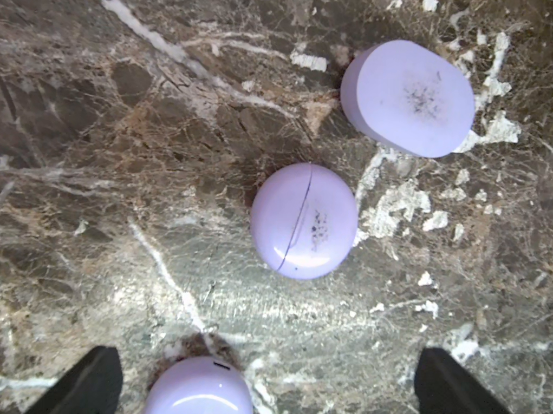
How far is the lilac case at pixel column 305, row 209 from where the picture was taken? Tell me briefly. 157 mm, roughly.
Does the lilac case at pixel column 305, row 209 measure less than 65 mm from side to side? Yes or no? yes
